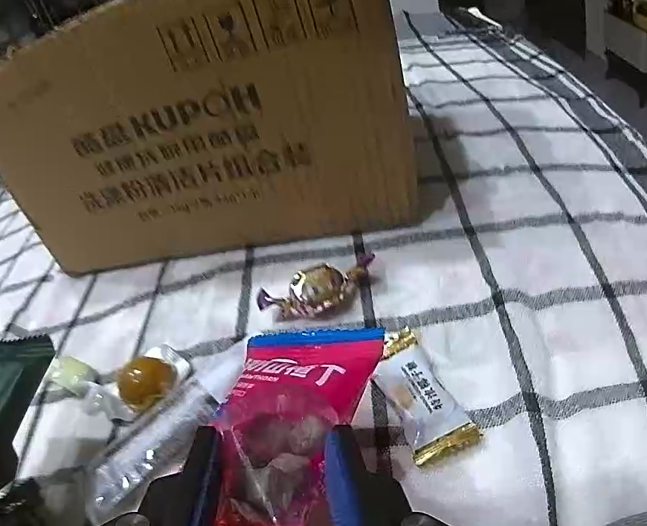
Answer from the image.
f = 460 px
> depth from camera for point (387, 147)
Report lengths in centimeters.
21.1 centimeters
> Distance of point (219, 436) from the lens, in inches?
4.3 inches
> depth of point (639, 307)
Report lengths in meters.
0.175 meters
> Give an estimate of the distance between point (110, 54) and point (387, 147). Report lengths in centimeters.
13.5 centimeters
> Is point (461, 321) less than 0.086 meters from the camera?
No
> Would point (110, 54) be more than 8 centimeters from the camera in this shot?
Yes
